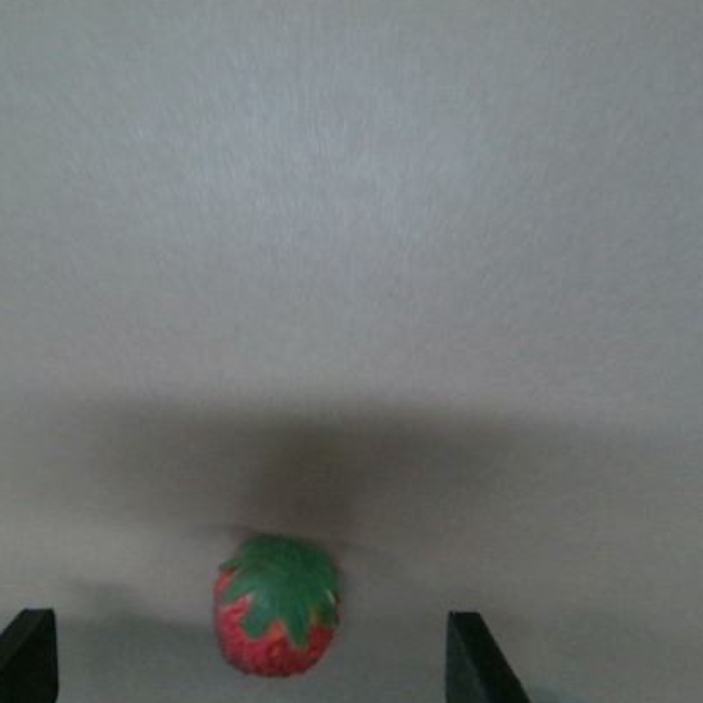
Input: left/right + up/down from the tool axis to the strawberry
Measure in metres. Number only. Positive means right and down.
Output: [0.006, -0.014]
